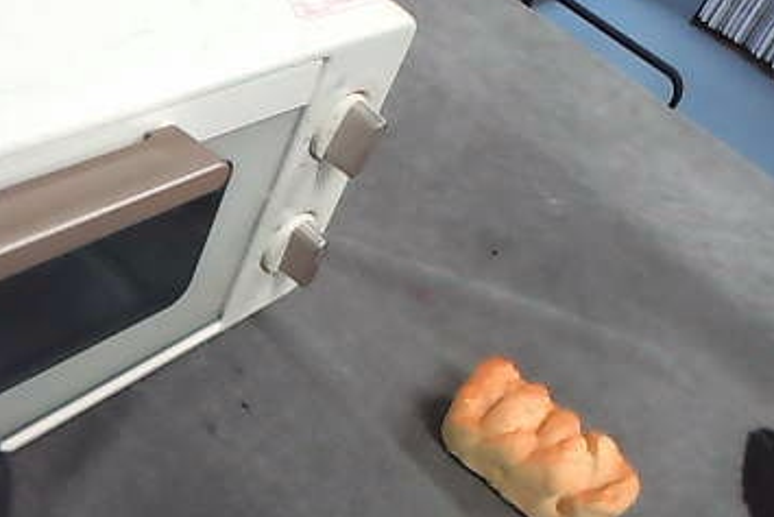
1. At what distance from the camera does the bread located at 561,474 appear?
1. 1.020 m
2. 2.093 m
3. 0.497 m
3
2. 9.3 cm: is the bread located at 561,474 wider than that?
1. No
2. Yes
1
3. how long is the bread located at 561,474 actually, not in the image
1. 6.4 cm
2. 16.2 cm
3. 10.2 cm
3
